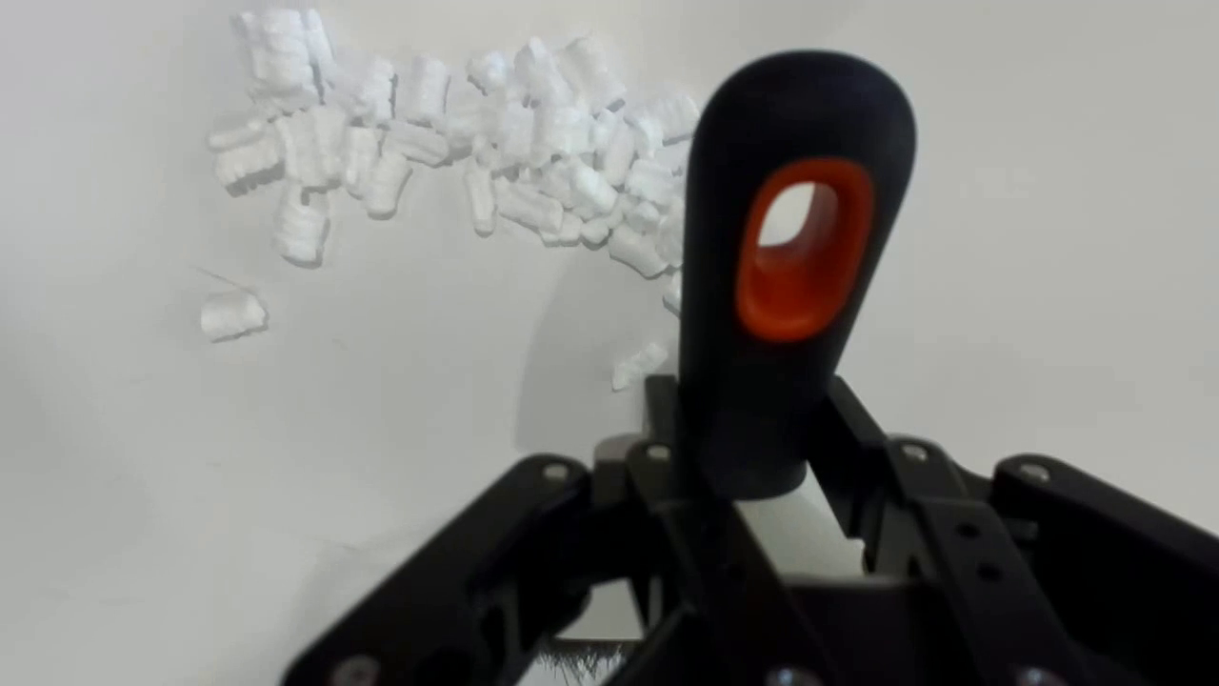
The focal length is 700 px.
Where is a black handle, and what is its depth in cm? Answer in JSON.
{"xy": [806, 122], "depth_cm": 9.9}
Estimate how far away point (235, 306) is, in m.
0.317
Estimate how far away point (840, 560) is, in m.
0.359
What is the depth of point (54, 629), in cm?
33.7
